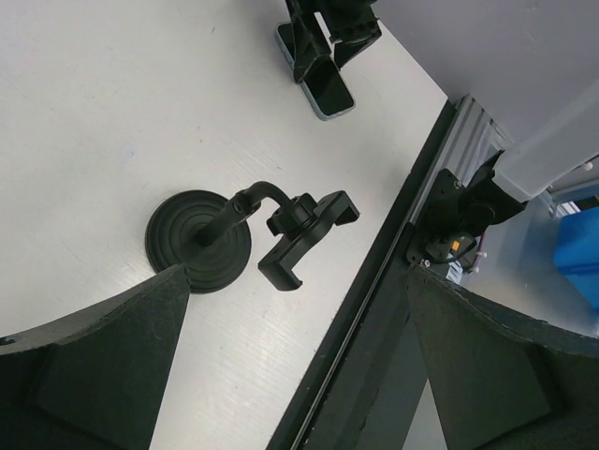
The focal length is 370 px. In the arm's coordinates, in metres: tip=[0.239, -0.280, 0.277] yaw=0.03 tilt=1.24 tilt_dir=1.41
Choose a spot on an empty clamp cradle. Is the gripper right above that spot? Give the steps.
Empty clamp cradle: pixel (305, 234)
Spot straight below the gripper: (171, 315)
Error right in the image ~ 0.037 m
Error up in the image ~ 0.036 m
Image right, in the arm's axes = (cos(yaw), sin(yaw)) = (cos(0.03), sin(0.03)) = (1.000, 0.030)
Image up, in the arm's axes = (-sin(yaw), cos(yaw)) = (-0.030, 1.000)
Move = error right * image right + error up * image up = 0.037 * (1.000, 0.030) + 0.036 * (-0.030, 1.000) = (0.036, 0.037) m
Target = tip + move = (0.239, -0.280) + (0.036, 0.037) = (0.275, -0.243) m
Length of the move = sqrt(0.036**2 + 0.037**2) = 0.052 m
Lined up (within 0.02 m)? 0.052 >= 0.02, so no
